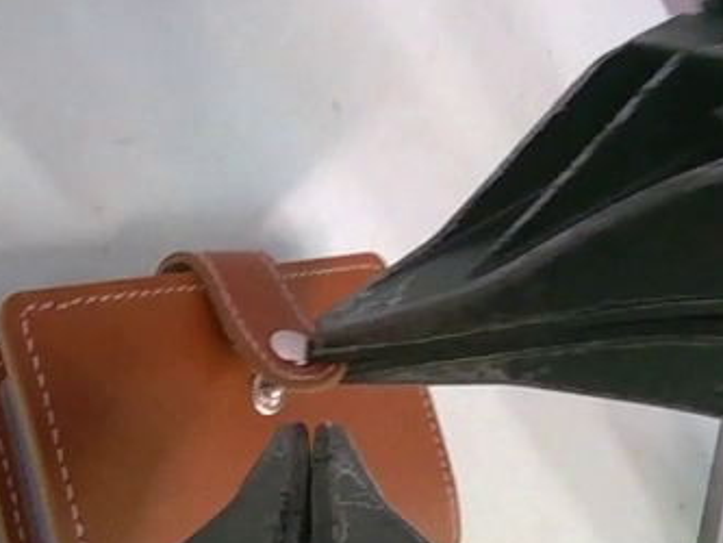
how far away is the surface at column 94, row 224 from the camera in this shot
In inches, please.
Its depth is about 7.4 in.
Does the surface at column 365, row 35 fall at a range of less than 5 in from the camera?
no
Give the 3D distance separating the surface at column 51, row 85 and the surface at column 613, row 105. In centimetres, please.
Roughly 11.0 cm in a straight line.
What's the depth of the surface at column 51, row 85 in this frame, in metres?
About 0.189 m from the camera.
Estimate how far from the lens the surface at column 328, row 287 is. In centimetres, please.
That's 20.0 cm.
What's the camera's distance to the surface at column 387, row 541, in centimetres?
Around 9.3 cm.
